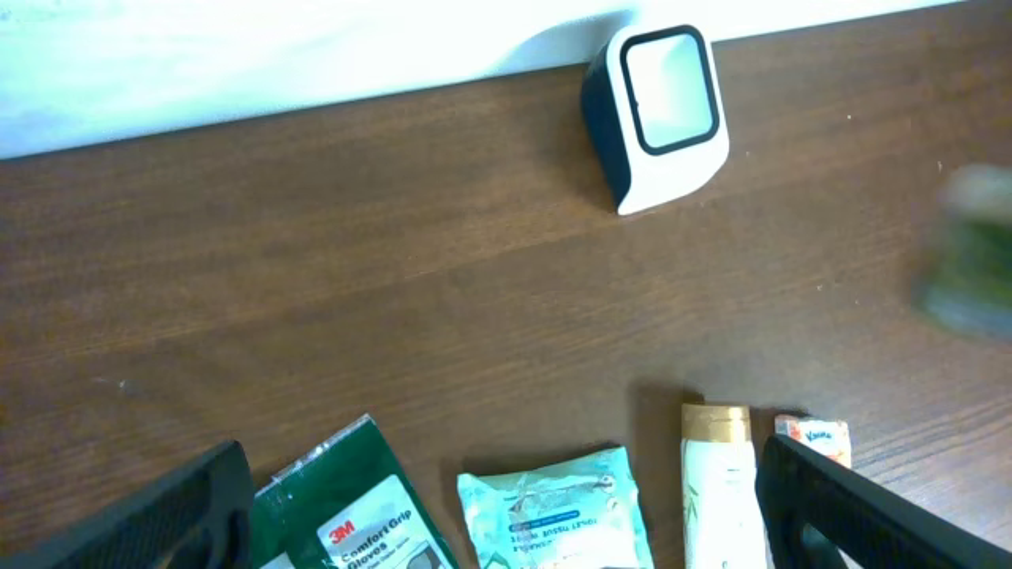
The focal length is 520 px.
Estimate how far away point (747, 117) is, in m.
0.478
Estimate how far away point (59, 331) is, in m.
0.334
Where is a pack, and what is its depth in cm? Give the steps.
Pixel: (554, 516)
Endpoints: (469, 536), (638, 507)
Size in pixels = sqrt((638 - 469)**2 + (536 - 507)**2) = 171 px
True size ~ 12.1 cm
Distance from the camera = focal length * true size / size in pixels = 520 * 12.1 / 171 = 36.8 cm
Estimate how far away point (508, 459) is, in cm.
37.3
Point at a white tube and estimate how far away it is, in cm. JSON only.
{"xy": [725, 536], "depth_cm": 35.5}
